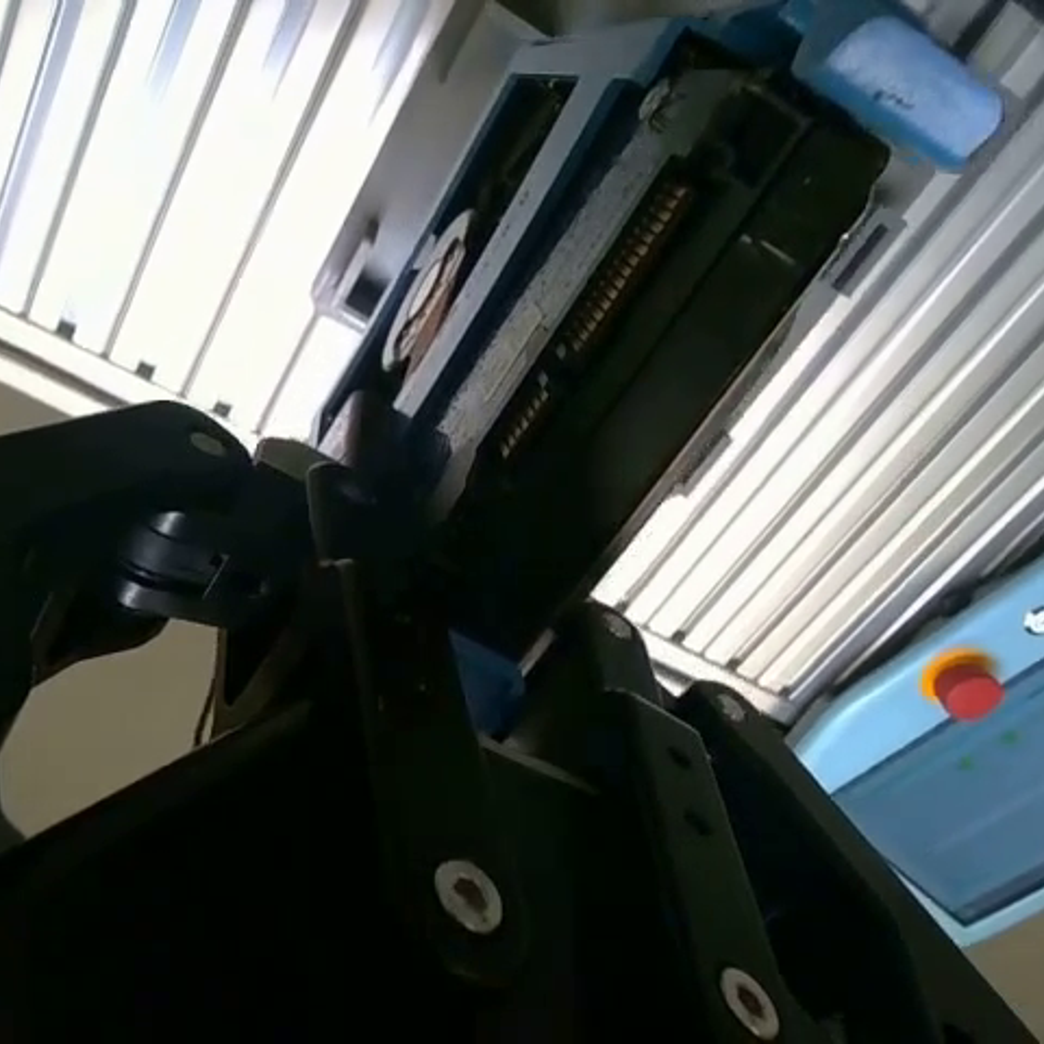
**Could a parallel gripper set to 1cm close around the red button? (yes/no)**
No

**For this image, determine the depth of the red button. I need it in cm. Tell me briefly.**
Looks like 43.1cm.

